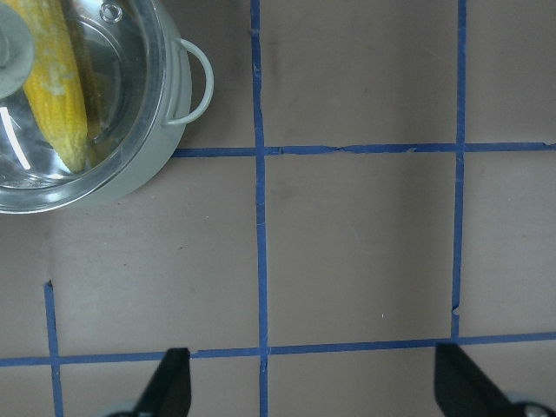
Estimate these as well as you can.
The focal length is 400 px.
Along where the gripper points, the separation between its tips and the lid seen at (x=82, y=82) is 23.8 cm.
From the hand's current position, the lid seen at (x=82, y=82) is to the left.
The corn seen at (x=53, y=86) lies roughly 33.0 cm from the fingertips.
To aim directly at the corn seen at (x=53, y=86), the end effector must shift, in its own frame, up.
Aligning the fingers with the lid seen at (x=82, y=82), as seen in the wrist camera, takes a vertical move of 15.8 cm up.
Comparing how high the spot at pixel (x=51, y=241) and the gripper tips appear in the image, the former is higher.
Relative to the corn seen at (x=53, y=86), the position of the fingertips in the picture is lower.
